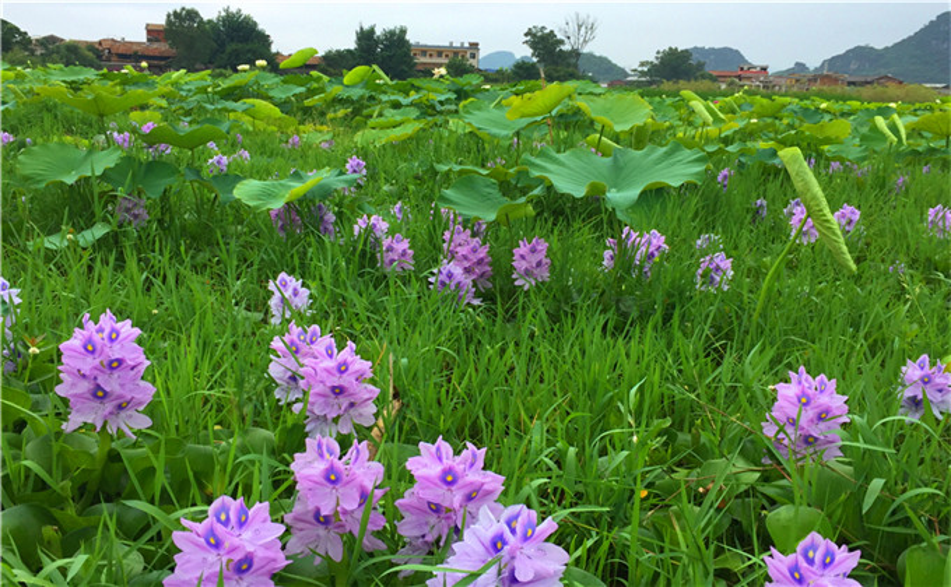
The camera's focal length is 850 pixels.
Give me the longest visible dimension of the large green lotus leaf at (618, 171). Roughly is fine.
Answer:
50 centimeters.
